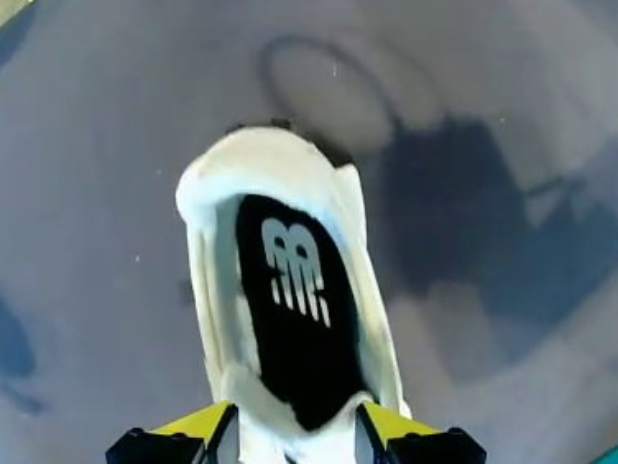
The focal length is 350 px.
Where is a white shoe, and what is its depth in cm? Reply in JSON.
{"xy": [288, 296], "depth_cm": 18.1}
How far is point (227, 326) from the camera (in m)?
0.15
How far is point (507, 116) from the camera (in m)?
0.19
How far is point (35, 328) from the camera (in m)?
0.24
